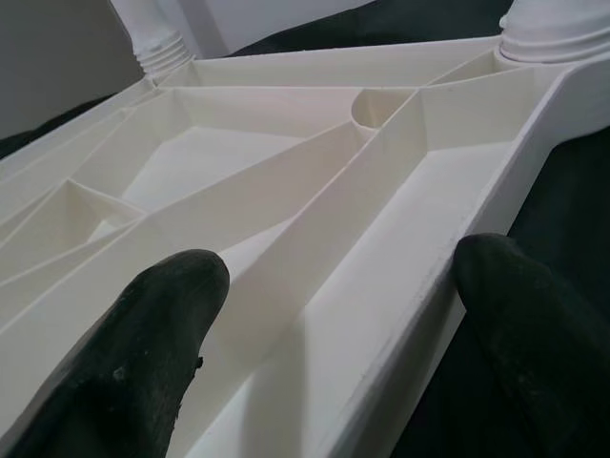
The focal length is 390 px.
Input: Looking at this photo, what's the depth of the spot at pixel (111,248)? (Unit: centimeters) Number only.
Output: 14.2
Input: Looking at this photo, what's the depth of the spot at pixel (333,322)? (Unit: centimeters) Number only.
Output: 12.8
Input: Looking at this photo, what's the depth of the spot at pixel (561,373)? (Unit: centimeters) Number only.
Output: 6.1
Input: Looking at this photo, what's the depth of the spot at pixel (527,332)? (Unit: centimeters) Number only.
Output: 6.9
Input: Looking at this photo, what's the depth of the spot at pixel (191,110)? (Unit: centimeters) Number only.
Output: 30.3
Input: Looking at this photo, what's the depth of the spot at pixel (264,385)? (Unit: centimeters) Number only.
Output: 12.0
